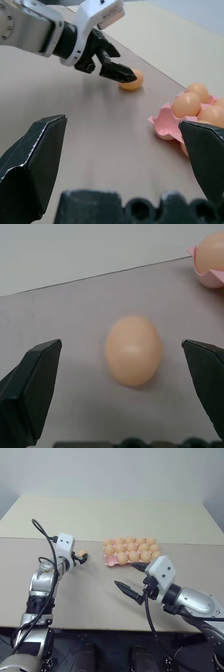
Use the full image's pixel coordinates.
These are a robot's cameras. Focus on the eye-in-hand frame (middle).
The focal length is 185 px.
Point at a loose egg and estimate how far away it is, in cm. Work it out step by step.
Pixel: (134, 350)
Endpoints: (134, 316), (134, 386)
Size in pixels = 386 - 316 = 70 px
Real size ≈ 4.7 cm
Depth = focal length × real size / size in pixels = 185 × 4.7 / 70 = 12.4 cm
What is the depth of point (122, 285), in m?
0.191
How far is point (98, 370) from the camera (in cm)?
13.7
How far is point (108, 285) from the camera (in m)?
0.192
